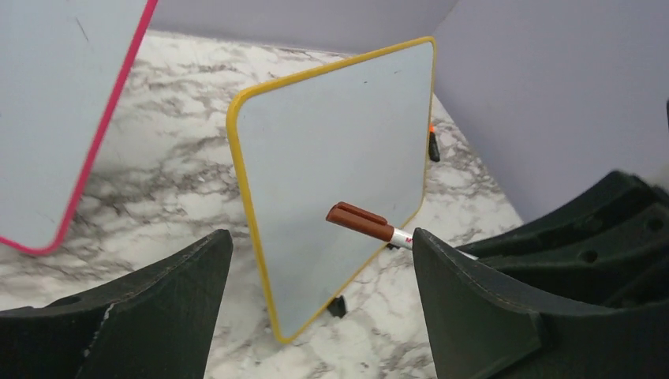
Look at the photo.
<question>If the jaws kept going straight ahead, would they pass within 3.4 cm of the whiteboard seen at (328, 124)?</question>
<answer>Nope.</answer>
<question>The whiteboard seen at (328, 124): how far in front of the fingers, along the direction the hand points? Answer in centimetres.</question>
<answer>The whiteboard seen at (328, 124) lies ahead of the gripper tips, along the gripper axis, by 17.9 cm.</answer>
